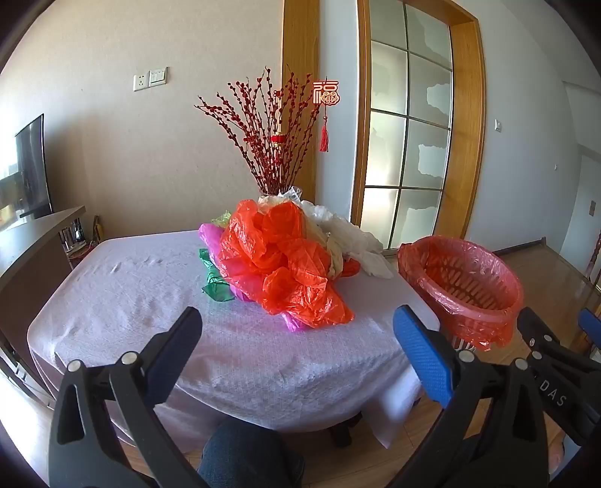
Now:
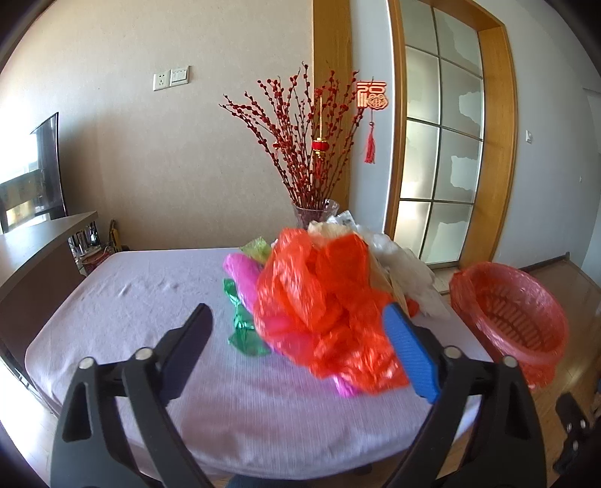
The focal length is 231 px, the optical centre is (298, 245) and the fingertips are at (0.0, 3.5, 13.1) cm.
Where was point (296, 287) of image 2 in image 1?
[243, 234]
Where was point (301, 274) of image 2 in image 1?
[247, 225]
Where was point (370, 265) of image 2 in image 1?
[305, 225]
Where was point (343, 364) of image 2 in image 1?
[289, 302]
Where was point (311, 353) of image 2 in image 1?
[261, 290]
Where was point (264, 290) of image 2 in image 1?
[225, 242]
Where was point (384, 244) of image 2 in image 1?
[322, 214]
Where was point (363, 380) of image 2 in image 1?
[305, 315]
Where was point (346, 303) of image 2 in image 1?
[284, 249]
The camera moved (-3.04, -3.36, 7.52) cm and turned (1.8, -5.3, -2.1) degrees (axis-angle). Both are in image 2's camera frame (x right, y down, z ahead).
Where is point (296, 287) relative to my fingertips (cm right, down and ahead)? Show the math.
In image 1: (243, 234)
Lens distortion: small
Without the rotation = (243, 234) rotated by (-1.8, 5.3, 2.1) degrees = (265, 240)
Disparity in y = 240 - 287 = -47 px
Pixels from centre = 240 - 245 = -5 px
Depth = (focal length * move down - pixels from centre * move ahead) / disparity = (231 * (-3.36) - (-5) * 7.52) / (-47) = (-776.16 - (-37.6)) / (-47) = -738.56 / (-47) = 15.7 cm
Right of the camera = (x - centre x) * depth / focal length = (296 - 298) * 15.7 / 231 = -0.1 cm
Down from the camera = (y - centre y) * depth / focal length = (287 - 245) * 15.7 / 231 = 2.9 cm
Offset = (right, down, depth) - fingertips = (-0.1, 2.9, 15.7) - (0.0, 3.5, 13.1) = (-0.1, -0.6, 2.6) cm
Is that point where the fingertips would close? no
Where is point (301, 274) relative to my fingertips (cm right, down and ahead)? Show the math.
In image 1: (247, 225)
Lens distortion: small
Without the rotation = (247, 225) rotated by (-1.8, 5.3, 2.1) degrees = (270, 231)
Disparity in y = 231 - 274 = -43 px
Pixels from centre = 231 - 245 = -14 px
Depth = (focal length * move down - pixels from centre * move ahead) / disparity = (231 * (-3.36) - (-14) * 7.52) / (-43) = (-776.16 - (-105.28)) / (-43) = -670.88 / (-43) = 15.6 cm
Right of the camera = (x - centre x) * depth / focal length = (301 - 298) * 15.6 / 231 = 0.2 cm
Down from the camera = (y - centre y) * depth / focal length = (274 - 245) * 15.6 / 231 = 2.0 cm
Offset = (right, down, depth) - fingertips = (0.2, 2.0, 15.6) - (0.0, 3.5, 13.1) = (0.2, -1.5, 2.5) cm
Is that point where the fingertips would close? no
